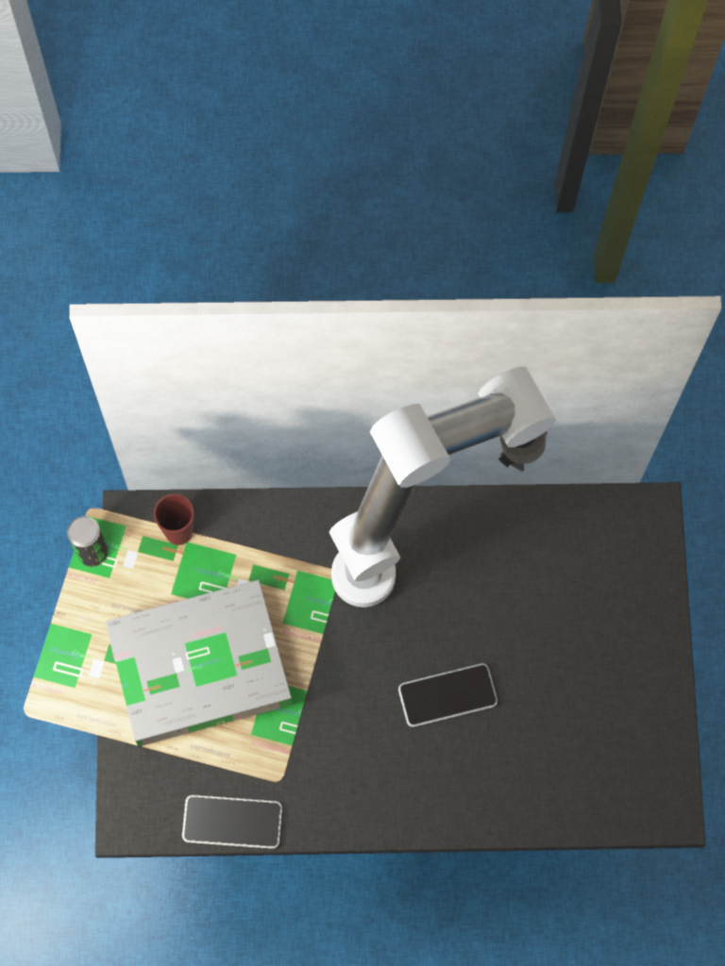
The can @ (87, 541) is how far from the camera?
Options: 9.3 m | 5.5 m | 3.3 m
3.3 m
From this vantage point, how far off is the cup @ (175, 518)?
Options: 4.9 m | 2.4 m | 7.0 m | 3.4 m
3.4 m
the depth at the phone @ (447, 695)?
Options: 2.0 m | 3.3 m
3.3 m
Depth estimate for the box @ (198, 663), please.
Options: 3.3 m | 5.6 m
3.3 m
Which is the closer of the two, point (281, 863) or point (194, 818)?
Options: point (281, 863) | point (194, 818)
point (194, 818)
